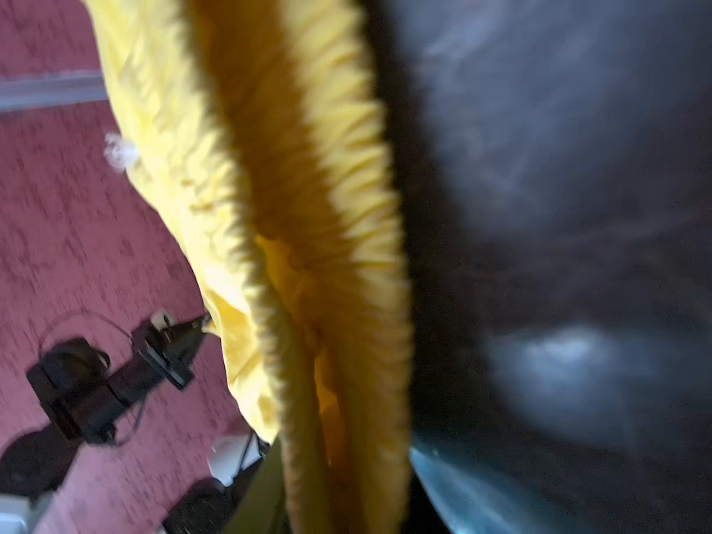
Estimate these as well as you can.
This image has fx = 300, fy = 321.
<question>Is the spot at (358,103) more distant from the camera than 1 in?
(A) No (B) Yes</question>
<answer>B</answer>
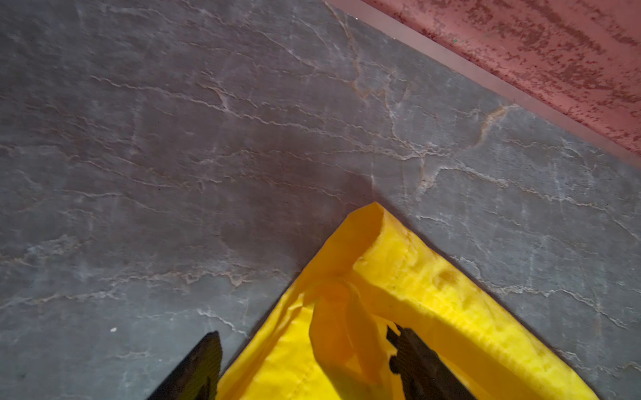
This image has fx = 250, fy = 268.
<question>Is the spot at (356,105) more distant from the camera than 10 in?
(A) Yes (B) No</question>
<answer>B</answer>
